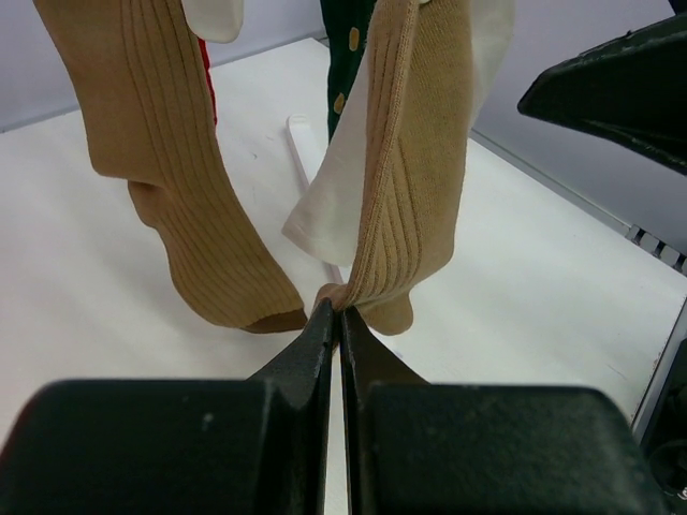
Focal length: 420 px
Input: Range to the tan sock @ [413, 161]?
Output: Estimated at 5.9 in.
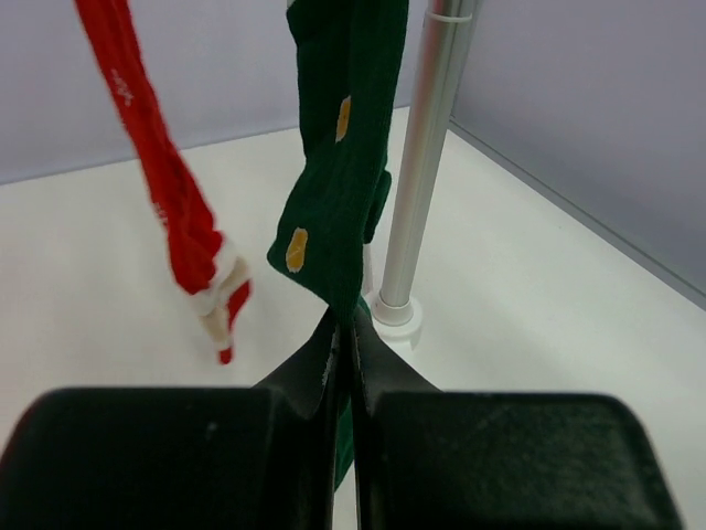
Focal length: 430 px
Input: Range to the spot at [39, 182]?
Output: Estimated at 19.3 in.
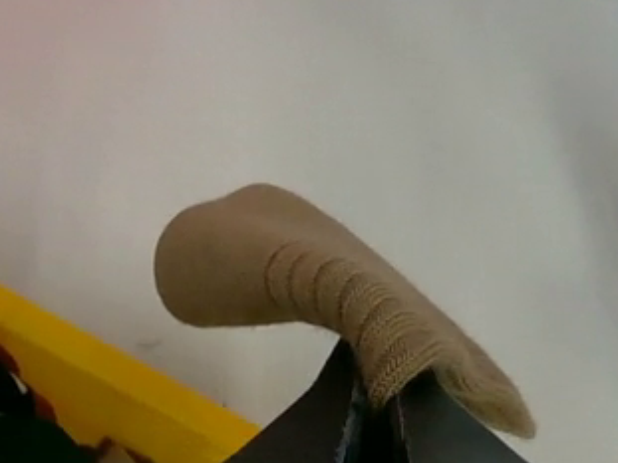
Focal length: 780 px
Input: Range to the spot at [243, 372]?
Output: Estimated at 12.8 in.
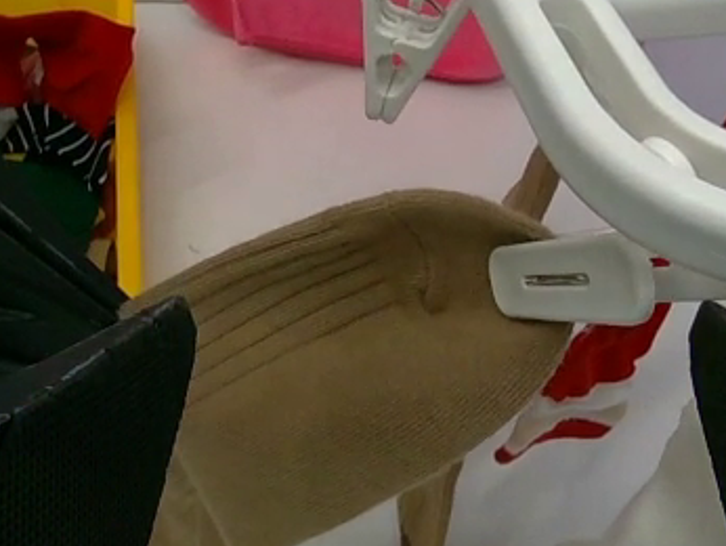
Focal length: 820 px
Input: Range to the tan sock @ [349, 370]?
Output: Estimated at 8.4 in.
